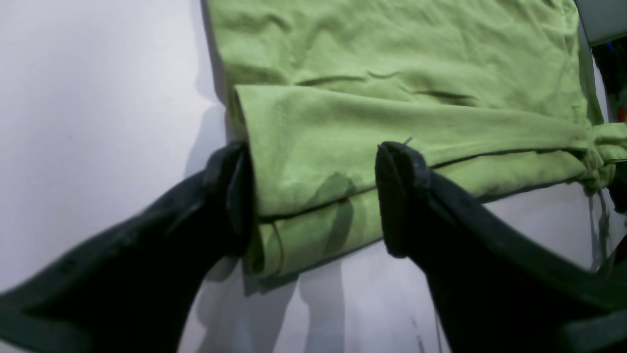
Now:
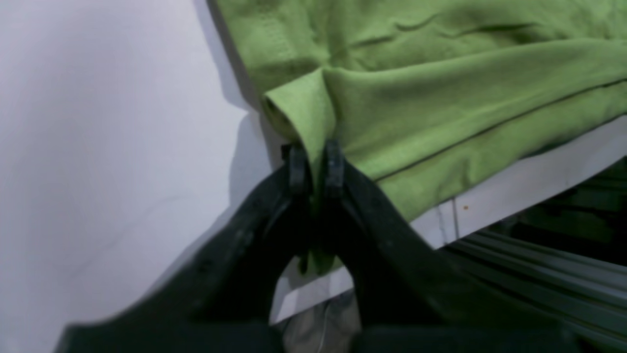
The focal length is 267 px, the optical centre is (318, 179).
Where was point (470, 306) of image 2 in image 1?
on the gripper
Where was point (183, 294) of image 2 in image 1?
on the gripper
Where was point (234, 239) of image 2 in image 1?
on the gripper
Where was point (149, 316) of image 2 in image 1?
on the gripper
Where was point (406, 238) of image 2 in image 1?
on the gripper
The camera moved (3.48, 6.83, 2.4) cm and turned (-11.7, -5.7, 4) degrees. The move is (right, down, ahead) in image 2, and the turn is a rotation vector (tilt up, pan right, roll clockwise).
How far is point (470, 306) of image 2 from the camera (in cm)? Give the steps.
Match in image 1: it moves with the camera, so can't triangulate
Depth ≈ 5.0 cm
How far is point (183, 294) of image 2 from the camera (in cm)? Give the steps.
Match in image 1: it moves with the camera, so can't triangulate
Depth ≈ 5.5 cm
